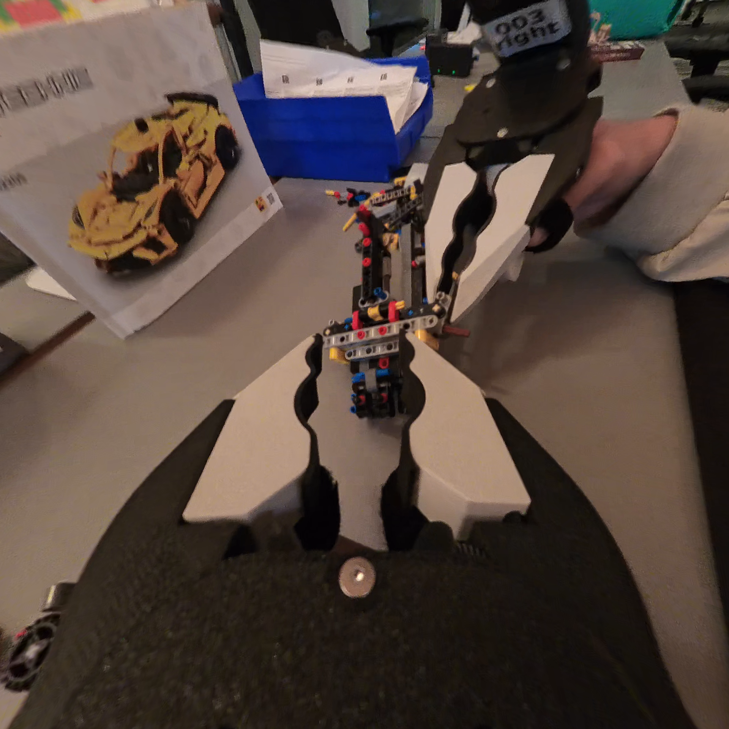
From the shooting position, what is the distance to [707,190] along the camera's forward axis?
217mm

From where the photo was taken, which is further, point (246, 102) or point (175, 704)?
point (246, 102)

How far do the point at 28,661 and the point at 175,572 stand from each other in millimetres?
122

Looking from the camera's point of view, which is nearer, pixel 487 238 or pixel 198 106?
pixel 487 238

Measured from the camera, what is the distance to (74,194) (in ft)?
0.762

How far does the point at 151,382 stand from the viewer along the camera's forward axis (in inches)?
10.07

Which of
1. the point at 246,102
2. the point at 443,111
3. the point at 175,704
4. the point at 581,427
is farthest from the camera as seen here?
the point at 443,111

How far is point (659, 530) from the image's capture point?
0.161 meters

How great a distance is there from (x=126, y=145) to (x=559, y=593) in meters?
0.380

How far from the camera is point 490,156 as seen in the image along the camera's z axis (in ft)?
0.638

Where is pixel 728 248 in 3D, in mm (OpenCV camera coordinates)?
(266, -85, 224)

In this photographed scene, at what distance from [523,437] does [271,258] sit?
1.123 ft

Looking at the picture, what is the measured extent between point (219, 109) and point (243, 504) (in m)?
0.423

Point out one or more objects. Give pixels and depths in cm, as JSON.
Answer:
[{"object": "grey table", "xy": [197, 394], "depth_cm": 24.3}, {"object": "booklet", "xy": [130, 177], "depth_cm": 26.2}]

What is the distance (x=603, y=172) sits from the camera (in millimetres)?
196

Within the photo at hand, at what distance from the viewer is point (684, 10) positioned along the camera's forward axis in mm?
3738

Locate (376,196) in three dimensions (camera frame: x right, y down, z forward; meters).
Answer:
(0.015, -0.211, 0.385)

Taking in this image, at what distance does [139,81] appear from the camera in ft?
0.844
